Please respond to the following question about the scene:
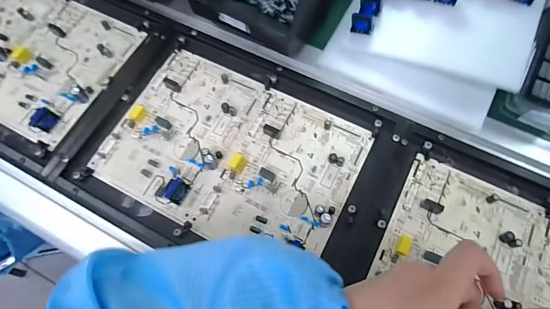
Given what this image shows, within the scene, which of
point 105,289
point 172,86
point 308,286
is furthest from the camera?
point 172,86

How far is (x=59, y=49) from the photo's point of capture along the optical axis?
0.474m

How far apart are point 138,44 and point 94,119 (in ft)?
0.400

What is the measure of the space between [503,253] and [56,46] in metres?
0.610

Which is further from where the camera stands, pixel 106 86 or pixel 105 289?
pixel 106 86

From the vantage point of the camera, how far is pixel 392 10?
0.427 meters

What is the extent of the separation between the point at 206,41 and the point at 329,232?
0.979 feet

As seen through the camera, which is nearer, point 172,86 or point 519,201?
point 519,201

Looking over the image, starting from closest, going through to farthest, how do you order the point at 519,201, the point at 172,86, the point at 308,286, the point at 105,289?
the point at 308,286, the point at 105,289, the point at 519,201, the point at 172,86

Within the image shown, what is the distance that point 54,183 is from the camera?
1.292 ft

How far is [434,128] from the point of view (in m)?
0.401

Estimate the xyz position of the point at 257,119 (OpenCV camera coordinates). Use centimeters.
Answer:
(-2.2, -4.3, 42.3)

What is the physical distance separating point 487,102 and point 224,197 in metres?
0.318

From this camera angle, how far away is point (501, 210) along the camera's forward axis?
1.227 ft

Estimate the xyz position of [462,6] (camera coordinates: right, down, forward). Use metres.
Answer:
(0.223, -0.176, 0.408)

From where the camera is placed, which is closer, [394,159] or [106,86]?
[394,159]

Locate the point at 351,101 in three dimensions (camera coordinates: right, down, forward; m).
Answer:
(0.095, -0.066, 0.425)

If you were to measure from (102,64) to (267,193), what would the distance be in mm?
290

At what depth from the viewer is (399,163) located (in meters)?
0.397

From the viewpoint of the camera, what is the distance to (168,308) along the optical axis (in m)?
0.245

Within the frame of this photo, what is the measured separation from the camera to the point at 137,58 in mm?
461

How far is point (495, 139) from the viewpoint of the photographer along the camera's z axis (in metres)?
0.416

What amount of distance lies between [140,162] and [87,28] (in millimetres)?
229
